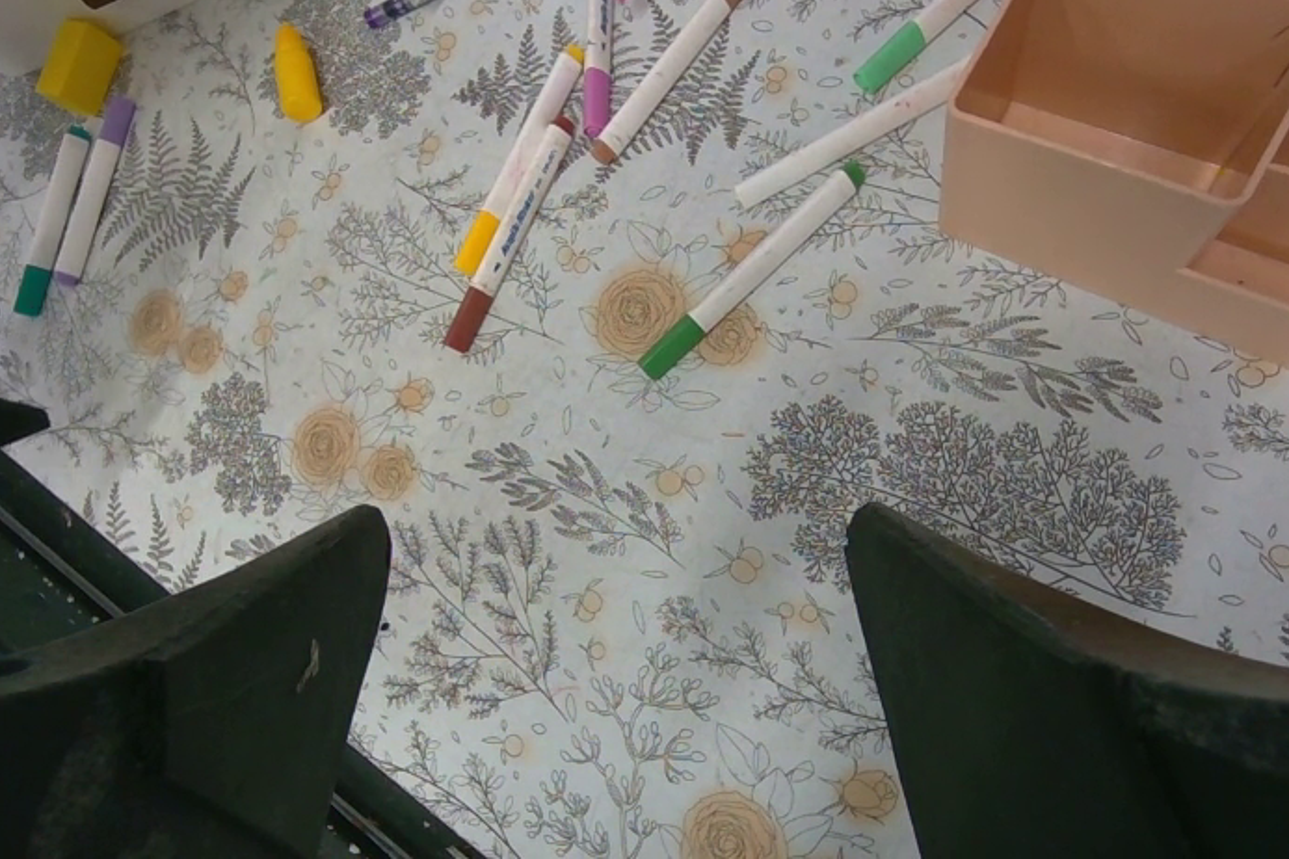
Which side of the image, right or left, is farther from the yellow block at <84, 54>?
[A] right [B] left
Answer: A
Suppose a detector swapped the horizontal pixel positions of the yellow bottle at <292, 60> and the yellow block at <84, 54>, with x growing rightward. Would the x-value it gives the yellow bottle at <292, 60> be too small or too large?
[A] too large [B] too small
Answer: B
